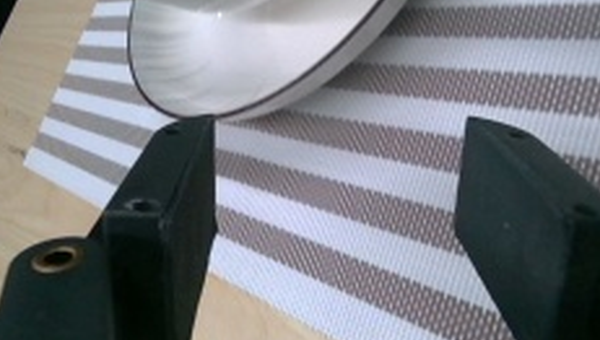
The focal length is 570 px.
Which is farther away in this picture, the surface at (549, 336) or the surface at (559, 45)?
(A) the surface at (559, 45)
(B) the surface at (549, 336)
(A)
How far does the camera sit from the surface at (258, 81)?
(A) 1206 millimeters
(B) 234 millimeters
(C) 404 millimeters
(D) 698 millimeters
(B)
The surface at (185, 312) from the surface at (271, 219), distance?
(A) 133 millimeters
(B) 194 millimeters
(A)
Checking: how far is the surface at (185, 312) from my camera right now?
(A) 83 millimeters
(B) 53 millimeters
(A)
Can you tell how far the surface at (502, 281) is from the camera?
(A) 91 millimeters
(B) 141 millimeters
(A)
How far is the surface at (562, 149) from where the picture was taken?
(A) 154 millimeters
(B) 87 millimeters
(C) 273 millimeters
(A)
